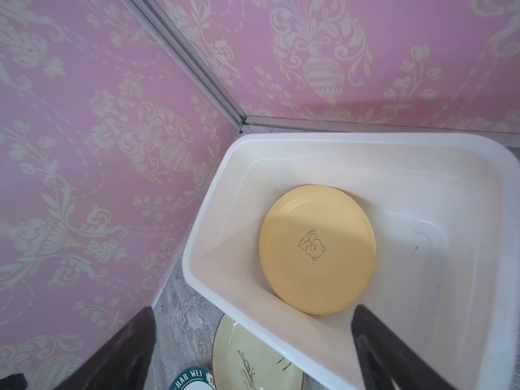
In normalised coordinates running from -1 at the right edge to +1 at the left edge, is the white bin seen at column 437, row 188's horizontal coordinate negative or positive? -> negative
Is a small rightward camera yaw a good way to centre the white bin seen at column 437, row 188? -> yes
